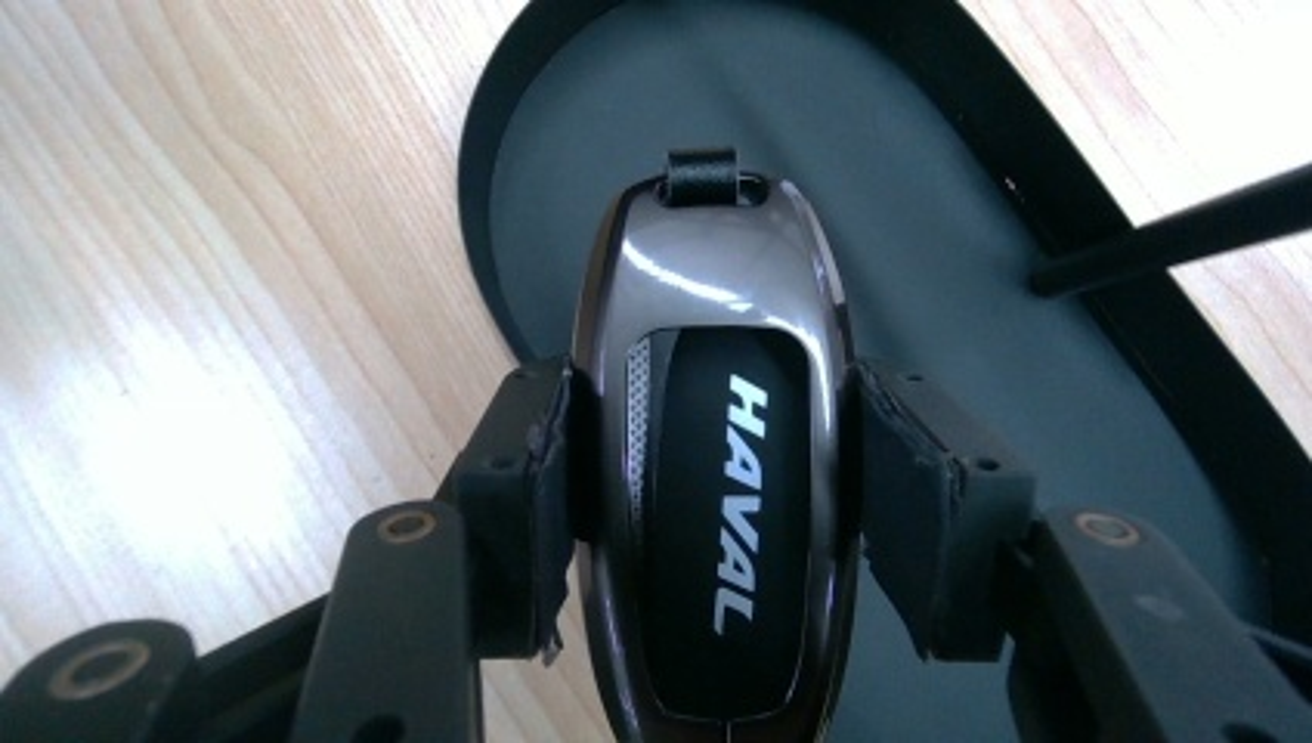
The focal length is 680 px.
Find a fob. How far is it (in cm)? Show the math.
Pixel: (713, 345)
Edge pixels: (591, 450), (836, 443)
Size in pixels = sqrt((836 - 591)^2 + (450 - 443)^2) = 245 px
Physical size: about 3.0 cm
Depth = focal length * physical size / size in pixels = 680 * 3.0 / 245 = 8.3 cm
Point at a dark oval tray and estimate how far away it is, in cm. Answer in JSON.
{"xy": [867, 100], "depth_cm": 20.9}
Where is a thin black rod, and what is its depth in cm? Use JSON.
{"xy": [1260, 212], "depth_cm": 12.5}
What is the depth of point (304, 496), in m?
0.20
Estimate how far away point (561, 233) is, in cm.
20.8
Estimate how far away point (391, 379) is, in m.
0.21
